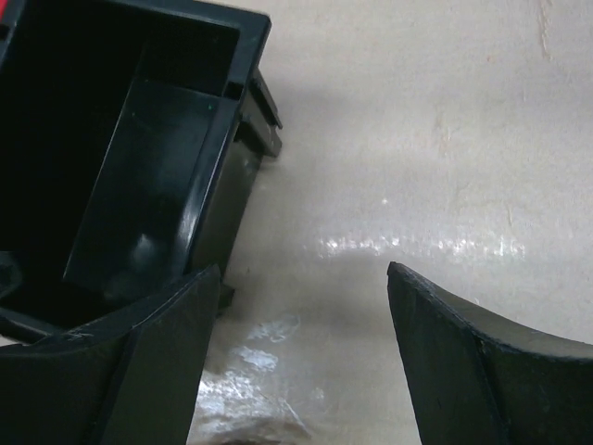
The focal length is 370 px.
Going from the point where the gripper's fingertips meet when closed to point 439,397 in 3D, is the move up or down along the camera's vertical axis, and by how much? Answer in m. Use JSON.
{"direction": "down", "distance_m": 0.025}

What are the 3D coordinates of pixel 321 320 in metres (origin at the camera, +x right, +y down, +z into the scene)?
(0.010, 0.052, 0.206)

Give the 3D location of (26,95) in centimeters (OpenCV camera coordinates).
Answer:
(-13.0, -6.2, 16.8)

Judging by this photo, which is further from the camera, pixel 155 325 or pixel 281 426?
pixel 281 426

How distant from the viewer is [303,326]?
0.207 metres

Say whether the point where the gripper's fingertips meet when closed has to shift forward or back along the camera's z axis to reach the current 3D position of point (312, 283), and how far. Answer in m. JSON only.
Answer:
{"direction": "forward", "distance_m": 0.059}

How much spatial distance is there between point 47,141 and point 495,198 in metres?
0.239

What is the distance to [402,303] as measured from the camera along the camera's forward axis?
125 mm

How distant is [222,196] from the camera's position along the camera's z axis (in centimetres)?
16.9

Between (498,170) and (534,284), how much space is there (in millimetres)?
65

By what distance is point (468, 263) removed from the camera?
0.652ft

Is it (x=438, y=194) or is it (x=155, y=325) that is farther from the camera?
(x=438, y=194)

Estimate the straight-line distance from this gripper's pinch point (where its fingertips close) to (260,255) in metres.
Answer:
0.069

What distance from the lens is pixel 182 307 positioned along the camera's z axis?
0.106 metres

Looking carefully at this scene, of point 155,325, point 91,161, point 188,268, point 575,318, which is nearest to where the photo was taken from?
point 155,325

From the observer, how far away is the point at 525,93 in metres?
0.205

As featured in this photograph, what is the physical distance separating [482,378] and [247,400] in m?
0.166

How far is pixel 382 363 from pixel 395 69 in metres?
0.170

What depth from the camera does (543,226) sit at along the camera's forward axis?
0.196 meters

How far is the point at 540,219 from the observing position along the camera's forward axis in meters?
0.196

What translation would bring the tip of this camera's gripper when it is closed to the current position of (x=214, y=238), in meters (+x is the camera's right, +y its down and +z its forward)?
(-0.041, -0.013, 0.025)

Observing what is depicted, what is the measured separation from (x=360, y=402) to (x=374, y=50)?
204mm

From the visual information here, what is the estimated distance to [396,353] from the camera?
0.652 feet

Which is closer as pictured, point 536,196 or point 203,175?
point 203,175

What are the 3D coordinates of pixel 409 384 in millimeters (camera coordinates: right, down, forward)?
(35, 51, 119)

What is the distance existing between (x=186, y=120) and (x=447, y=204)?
0.531ft

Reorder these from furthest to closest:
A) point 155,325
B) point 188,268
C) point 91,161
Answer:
point 91,161
point 188,268
point 155,325
